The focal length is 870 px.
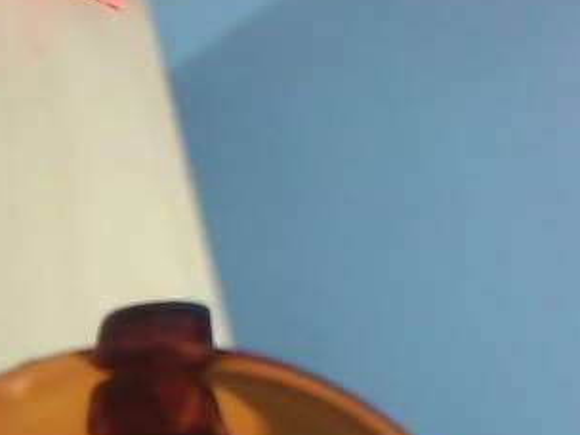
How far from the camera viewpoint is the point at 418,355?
1.81 meters

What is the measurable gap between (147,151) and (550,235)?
1213mm

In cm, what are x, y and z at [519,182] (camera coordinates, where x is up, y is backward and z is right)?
(7.4, -186.9, 48.9)

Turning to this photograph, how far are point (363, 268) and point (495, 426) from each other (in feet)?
1.54

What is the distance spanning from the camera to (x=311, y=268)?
2.04 metres

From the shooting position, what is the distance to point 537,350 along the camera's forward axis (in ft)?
5.57

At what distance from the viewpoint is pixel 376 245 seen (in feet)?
6.48

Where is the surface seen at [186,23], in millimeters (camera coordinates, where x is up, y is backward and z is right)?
(546, -2463, -294)

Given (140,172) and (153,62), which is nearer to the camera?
(140,172)

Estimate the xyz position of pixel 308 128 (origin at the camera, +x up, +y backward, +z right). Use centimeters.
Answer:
(22.6, -221.7, 4.6)

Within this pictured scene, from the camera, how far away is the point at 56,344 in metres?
0.53

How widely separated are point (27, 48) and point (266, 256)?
4.835 ft

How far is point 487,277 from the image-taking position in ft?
5.95

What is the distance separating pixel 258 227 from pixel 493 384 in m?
0.73

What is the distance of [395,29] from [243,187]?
21.82 inches

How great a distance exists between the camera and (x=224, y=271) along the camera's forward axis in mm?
2177

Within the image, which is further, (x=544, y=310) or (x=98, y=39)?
(x=544, y=310)

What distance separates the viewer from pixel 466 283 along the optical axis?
1.83m

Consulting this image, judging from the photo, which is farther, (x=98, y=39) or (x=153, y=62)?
(x=153, y=62)

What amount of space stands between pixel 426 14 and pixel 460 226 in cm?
60.0

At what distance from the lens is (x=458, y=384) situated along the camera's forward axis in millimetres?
1745

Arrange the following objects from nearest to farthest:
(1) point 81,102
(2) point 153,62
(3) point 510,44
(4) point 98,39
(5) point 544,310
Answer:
(1) point 81,102, (4) point 98,39, (2) point 153,62, (5) point 544,310, (3) point 510,44

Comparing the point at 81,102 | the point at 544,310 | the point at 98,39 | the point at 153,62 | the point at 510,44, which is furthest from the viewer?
the point at 510,44
